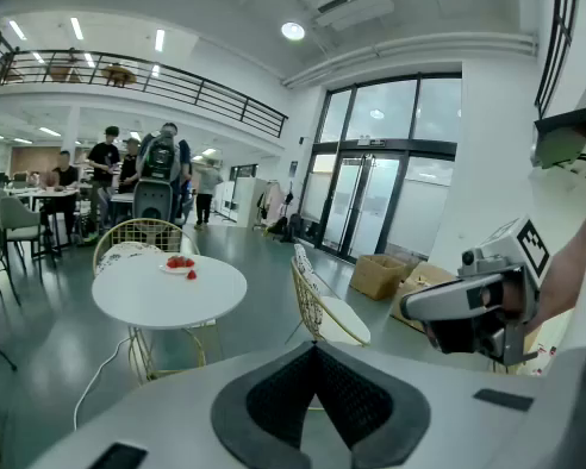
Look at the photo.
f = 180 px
Operator: Need the closer of the plate at column 176, row 264 and pixel column 324, row 198 to the camera.
Robot: the plate at column 176, row 264
Operator: Tell me which of pixel column 362, row 361 and pixel column 410, row 126 is more distant from the lens.
Robot: pixel column 410, row 126
Operator: How far apart are the plate at column 176, row 264 and pixel column 410, row 126 in real space, point to point?
Robot: roughly 4.05m
Operator: I need the depth offset of pixel column 329, row 116 relative to pixel column 413, row 202, please.
Robot: roughly 1.45m
Operator: From the camera's point of view, is pixel column 268, row 183 more than 4m away? Answer yes or no.
Robot: yes
Operator: Estimate how far from the lens pixel column 305, row 238 is.
Robot: roughly 4.66m
